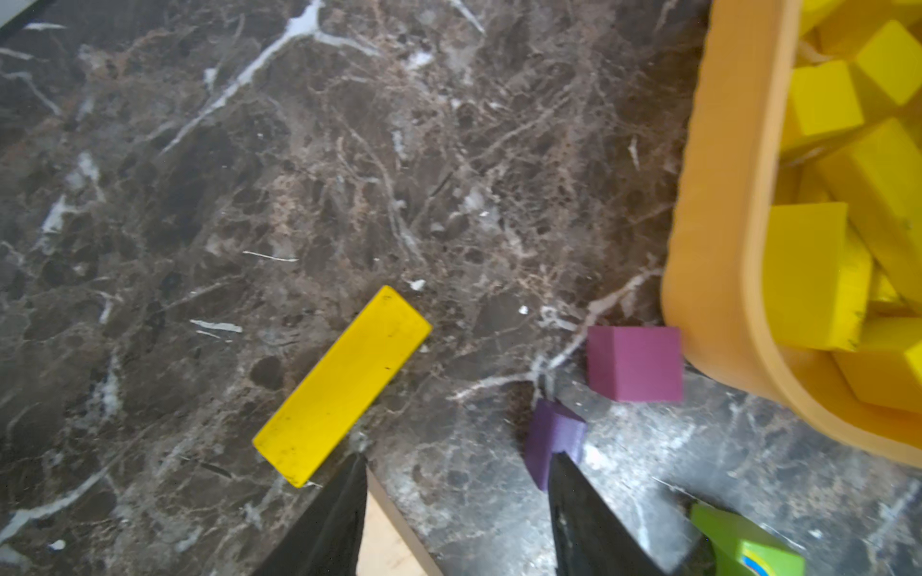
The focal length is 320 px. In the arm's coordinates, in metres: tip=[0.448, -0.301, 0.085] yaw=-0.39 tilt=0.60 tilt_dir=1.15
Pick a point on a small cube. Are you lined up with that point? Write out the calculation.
Small cube: pixel (635, 361)
Spot straight below the gripper: (455, 412)
Offset right in the image ≈ 0.077 m
Offset up in the image ≈ 0.026 m
Image right, in the arm's axes = (cos(yaw), sin(yaw)) = (cos(-0.39), sin(-0.39)) = (0.925, -0.380)
Image up, in the arm's axes = (-sin(yaw), cos(yaw)) = (0.380, 0.925)
Move = offset right × image right + offset up × image up = 0.077 × (0.925, -0.380) + 0.026 × (0.380, 0.925) = (0.081, -0.005) m
Goal = tip + move = (0.448, -0.301) + (0.081, -0.005) = (0.529, -0.306) m
Length of the move = √(0.081² + (-0.005)²) = 0.081 m
Lined up (within 0.02 m)? 0.081 ≥ 0.02, so no
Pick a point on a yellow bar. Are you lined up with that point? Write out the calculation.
Yellow bar: pixel (302, 433)
Spot straight below the gripper: (455, 412)
Offset right in the image ≈ -0.069 m
Offset up in the image ≈ -0.005 m
Image right, in the arm's axes = (cos(yaw), sin(yaw)) = (cos(-0.39), sin(-0.39)) = (0.925, -0.380)
Image up, in the arm's axes = (-sin(yaw), cos(yaw)) = (0.380, 0.925)
Move = offset right × image right + offset up × image up = -0.069 × (0.925, -0.380) + (-0.005) × (0.380, 0.925) = (-0.066, 0.022) m
Goal = tip + move = (0.448, -0.301) + (-0.066, 0.022) = (0.382, -0.279) m
Length of the move = √((-0.066)² + 0.022²) = 0.070 m
Lined up (within 0.02 m)? 0.070 ≥ 0.02, so no
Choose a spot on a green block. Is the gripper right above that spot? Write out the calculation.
Green block: pixel (750, 553)
Spot straight below the gripper: (455, 412)
Offset right in the image ≈ 0.121 m
Offset up in the image ≈ -0.048 m
Image right, in the arm's axes = (cos(yaw), sin(yaw)) = (cos(-0.39), sin(-0.39)) = (0.925, -0.380)
Image up, in the arm's axes = (-sin(yaw), cos(yaw)) = (0.380, 0.925)
Move = offset right × image right + offset up × image up = 0.121 × (0.925, -0.380) + (-0.048) × (0.380, 0.925) = (0.094, -0.090) m
Goal = tip + move = (0.448, -0.301) + (0.094, -0.090) = (0.542, -0.391) m
Length of the move = √(0.094² + (-0.090)²) = 0.130 m
Lined up (within 0.02 m)? 0.130 ≥ 0.02, so no
